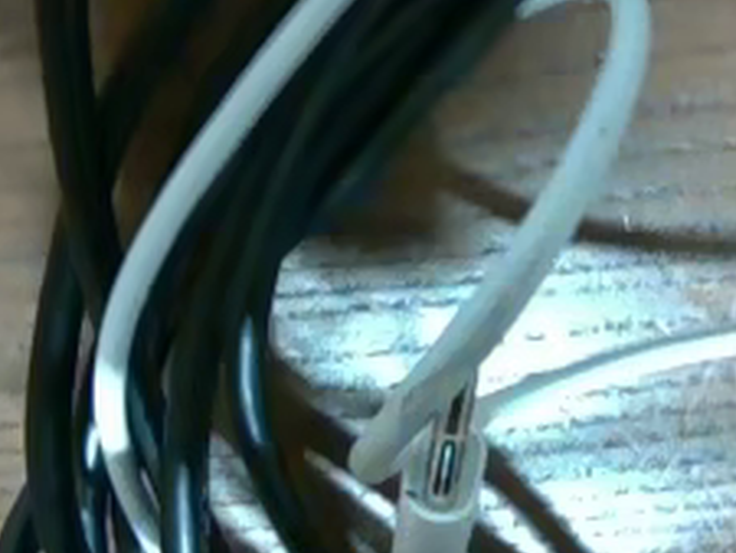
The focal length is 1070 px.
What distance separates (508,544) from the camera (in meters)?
0.14

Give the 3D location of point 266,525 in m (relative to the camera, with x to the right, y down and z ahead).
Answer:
(-0.012, 0.030, 0.131)

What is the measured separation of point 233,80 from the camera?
10.4 centimetres

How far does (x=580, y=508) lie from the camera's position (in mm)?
133

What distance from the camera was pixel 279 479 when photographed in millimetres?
121

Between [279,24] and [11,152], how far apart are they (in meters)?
0.04

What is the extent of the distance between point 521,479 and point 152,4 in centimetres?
7.0

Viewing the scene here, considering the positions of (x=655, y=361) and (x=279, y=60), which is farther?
(x=655, y=361)

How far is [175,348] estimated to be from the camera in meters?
0.11

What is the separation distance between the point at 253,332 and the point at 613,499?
5.2cm

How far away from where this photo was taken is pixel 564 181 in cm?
10.9

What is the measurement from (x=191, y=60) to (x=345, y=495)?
0.180 ft

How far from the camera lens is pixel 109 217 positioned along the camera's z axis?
0.11 m

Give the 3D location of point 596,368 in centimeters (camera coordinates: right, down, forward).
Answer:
(2.7, 1.1, 12.2)

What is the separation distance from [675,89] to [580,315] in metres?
0.03

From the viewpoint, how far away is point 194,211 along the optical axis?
10.7 centimetres

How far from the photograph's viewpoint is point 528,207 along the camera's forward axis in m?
0.12

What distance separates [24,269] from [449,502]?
60mm

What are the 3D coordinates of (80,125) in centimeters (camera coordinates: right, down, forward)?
(-2.9, -1.5, 10.7)
